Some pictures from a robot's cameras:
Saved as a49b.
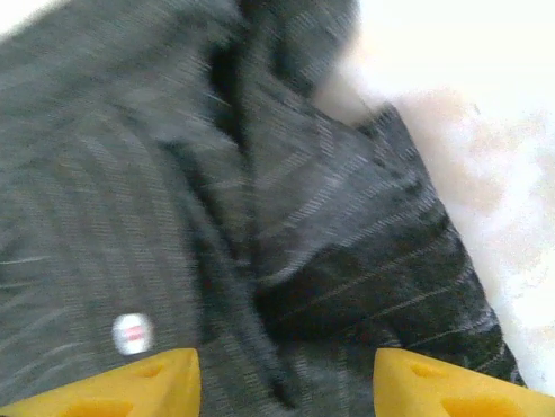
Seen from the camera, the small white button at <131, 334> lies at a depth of 12.5 cm.
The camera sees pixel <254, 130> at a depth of 11.1 cm.
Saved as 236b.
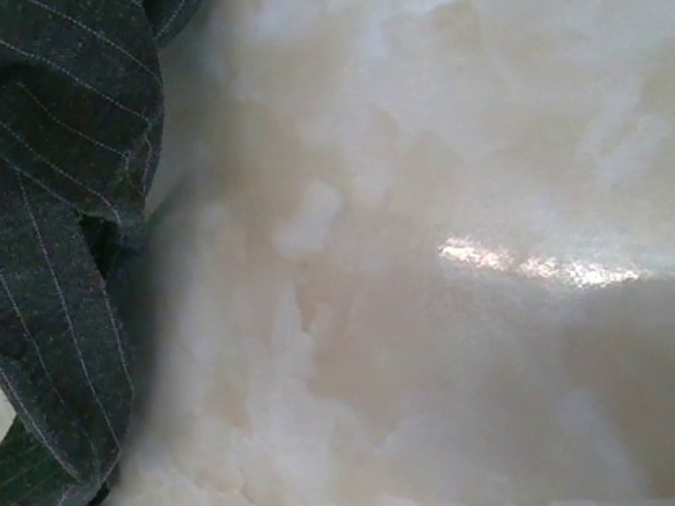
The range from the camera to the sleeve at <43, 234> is 16.5 cm.
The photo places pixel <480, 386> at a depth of 15.0 cm.
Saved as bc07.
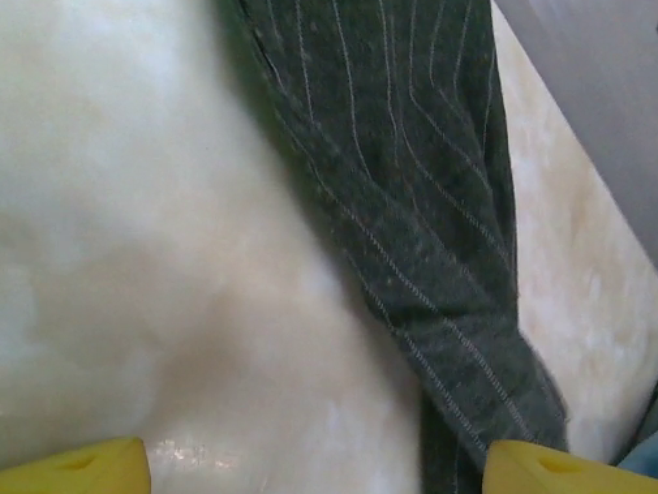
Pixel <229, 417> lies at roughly 10.9 cm from the camera.
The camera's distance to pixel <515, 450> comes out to 8.4 cm.
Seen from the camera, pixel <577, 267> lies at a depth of 24.9 cm.
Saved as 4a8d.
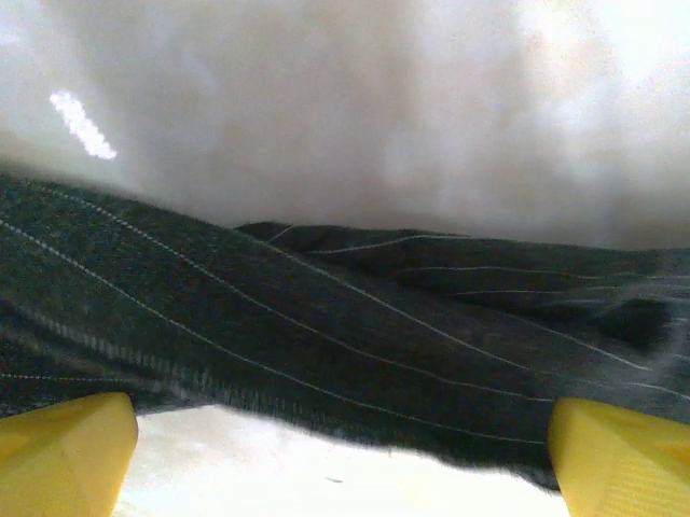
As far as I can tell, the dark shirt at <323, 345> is 9.7 cm from the camera.
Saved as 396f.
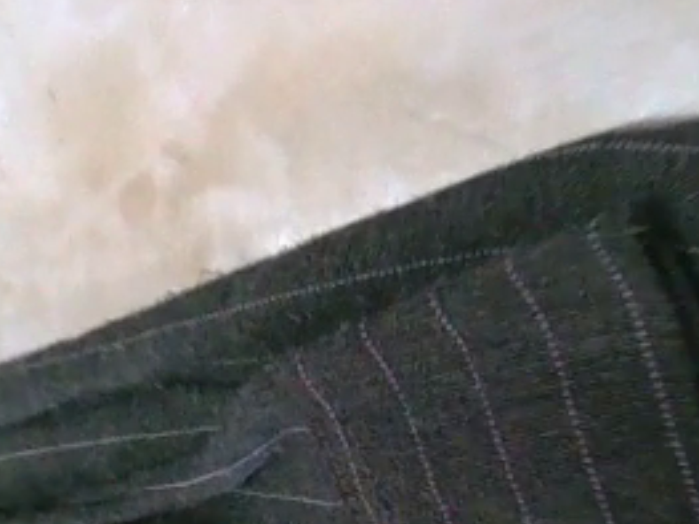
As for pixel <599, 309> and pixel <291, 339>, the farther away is pixel <291, 339>.
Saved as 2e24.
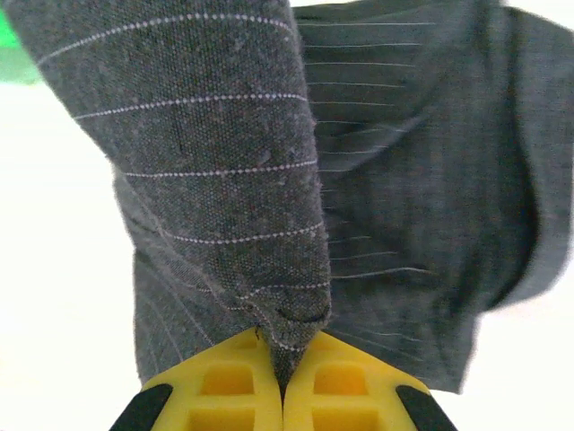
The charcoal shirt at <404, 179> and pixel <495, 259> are 7.2 cm apart.
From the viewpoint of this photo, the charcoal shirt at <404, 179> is 21.9 cm away.
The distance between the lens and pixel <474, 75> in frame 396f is 13.5 cm.
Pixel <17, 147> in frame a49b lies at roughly 13.7 cm from the camera.
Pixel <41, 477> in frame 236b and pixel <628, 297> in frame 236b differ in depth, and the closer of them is pixel <628, 297> in frame 236b.
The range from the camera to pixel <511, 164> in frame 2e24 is 20.1 cm.
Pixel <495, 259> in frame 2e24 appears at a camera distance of 20.9 cm.
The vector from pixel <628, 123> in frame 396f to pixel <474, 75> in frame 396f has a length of 2.1 cm.
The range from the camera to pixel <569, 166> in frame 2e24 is 20.0 cm.
